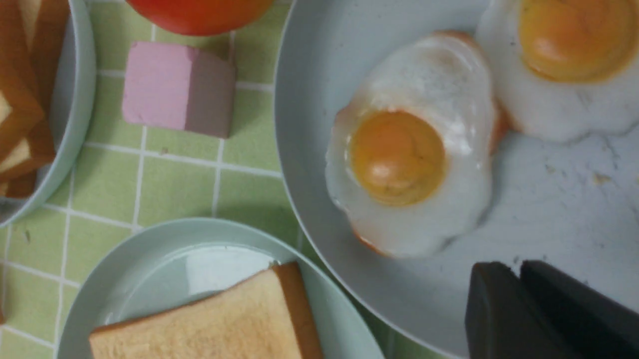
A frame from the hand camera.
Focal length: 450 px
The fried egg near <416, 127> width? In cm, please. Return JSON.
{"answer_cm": 6.6}

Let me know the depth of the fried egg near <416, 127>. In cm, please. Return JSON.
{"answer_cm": 17.9}

